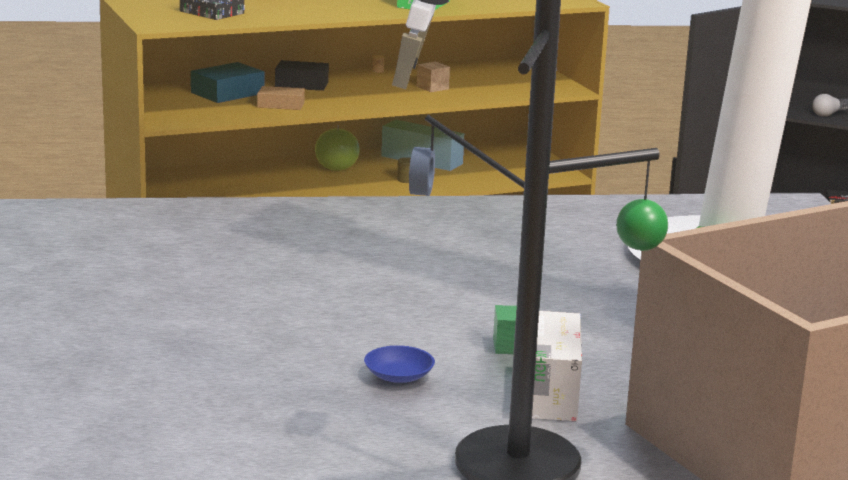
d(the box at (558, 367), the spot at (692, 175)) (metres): 1.7
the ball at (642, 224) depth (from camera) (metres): 1.6
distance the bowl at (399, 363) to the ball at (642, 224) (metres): 0.4
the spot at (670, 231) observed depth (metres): 2.3
